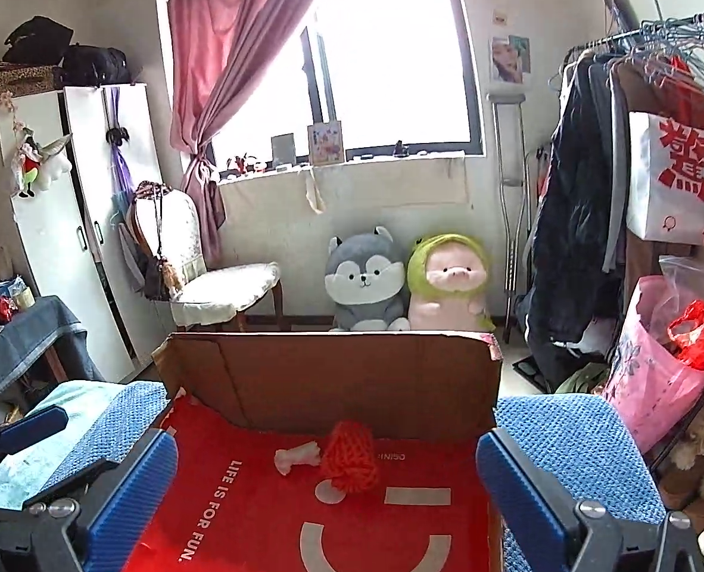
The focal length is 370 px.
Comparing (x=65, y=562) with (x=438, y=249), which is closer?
(x=65, y=562)

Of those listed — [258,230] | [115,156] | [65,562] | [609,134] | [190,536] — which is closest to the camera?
[65,562]

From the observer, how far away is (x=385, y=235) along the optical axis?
1832mm

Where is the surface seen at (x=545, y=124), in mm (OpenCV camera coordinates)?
(925, -787, 1447)

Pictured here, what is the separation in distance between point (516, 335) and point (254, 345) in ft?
5.85

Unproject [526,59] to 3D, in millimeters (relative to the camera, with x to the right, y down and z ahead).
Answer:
(847, -1110, 1368)

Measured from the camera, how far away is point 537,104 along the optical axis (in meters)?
1.43

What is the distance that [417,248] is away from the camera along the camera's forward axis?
1.81m

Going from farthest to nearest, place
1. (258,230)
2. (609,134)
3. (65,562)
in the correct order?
(258,230)
(609,134)
(65,562)

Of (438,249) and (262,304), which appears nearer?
(438,249)

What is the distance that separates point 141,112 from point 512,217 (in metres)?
2.14

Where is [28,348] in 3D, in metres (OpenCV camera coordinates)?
(-1.215, 0.195, 0.963)

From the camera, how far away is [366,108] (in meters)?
1.77

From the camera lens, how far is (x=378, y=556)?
0.824 ft

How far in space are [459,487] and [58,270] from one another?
177.3cm

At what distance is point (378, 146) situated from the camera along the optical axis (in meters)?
1.81

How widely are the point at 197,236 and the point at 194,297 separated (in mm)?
458

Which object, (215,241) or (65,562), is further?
(215,241)

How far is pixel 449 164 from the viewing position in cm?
169.5

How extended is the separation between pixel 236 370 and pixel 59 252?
5.045ft

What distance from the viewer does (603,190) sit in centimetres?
82.1

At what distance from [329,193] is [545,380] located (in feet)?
4.53

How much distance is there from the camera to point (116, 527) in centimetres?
5.7
